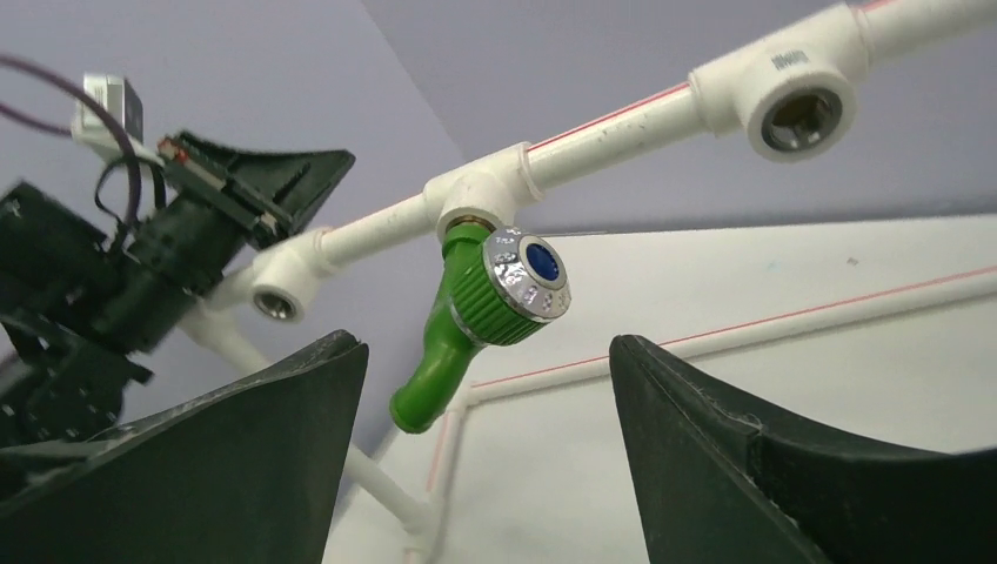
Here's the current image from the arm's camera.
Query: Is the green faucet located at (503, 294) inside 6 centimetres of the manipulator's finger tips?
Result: Yes.
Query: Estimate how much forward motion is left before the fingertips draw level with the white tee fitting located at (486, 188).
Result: 4.6 inches.
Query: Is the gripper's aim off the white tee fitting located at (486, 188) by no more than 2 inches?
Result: Yes.
